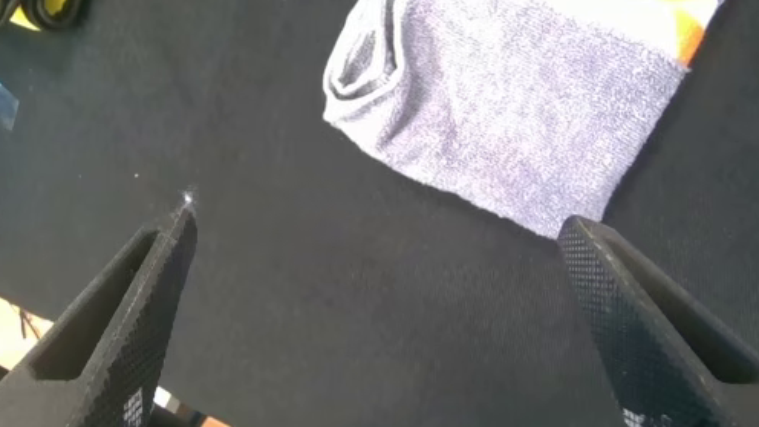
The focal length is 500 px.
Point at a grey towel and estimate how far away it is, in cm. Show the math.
Pixel: (501, 84)
Opposite edges: (350, 15), (643, 142)
Size in pixels = sqrt((643 - 350)^2 + (142 - 15)^2) = 319 px
True size: about 16.1 cm
Depth = focal length * true size / size in pixels = 500 * 16.1 / 319 = 25.2 cm
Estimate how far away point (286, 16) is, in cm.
30.6
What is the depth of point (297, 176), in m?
0.32
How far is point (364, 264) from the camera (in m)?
0.33
